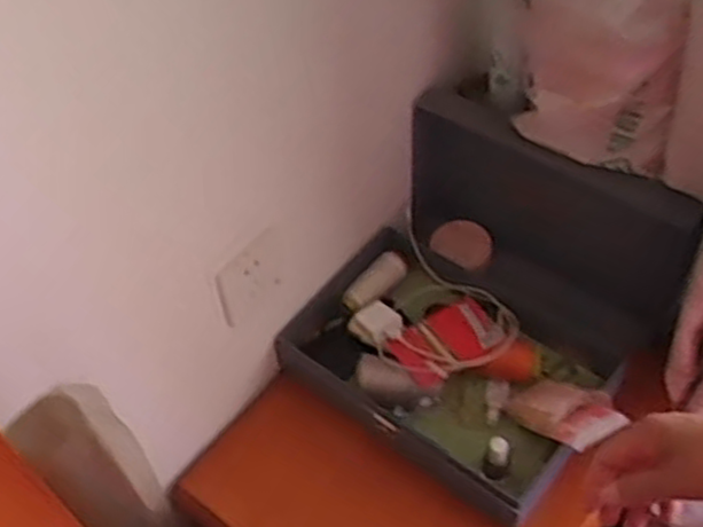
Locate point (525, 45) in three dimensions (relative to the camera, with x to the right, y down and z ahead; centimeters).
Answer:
(19.7, -24.8, 93.2)

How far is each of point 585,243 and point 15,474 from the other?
0.69 meters

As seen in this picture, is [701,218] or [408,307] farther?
[408,307]

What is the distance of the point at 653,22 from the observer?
69.4 cm

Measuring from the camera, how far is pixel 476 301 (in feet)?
3.39

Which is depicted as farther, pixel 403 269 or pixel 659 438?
pixel 403 269

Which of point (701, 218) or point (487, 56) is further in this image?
point (487, 56)

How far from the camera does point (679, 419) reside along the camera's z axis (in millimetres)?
515

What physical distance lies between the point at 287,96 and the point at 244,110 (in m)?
0.08

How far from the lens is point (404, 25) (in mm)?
1274

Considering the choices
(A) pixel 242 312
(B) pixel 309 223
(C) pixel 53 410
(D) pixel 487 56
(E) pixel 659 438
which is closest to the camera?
(E) pixel 659 438

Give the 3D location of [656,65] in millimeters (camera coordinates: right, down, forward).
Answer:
(280, -182, 759)

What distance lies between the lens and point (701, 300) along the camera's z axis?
0.84 meters

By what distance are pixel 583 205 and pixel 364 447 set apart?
374 mm

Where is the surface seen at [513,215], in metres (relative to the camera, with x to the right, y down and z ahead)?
(0.207, -0.061, 1.054)

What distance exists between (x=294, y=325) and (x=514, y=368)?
0.929 ft

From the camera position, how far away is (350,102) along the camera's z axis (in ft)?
4.54

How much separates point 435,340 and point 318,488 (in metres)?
0.23

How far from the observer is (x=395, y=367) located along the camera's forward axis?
3.211 feet

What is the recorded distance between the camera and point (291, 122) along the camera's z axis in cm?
137.7

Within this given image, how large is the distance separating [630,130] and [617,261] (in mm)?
191

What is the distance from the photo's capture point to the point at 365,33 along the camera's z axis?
51.25 inches

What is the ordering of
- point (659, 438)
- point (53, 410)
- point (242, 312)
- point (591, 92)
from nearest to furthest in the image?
point (659, 438) < point (53, 410) < point (591, 92) < point (242, 312)
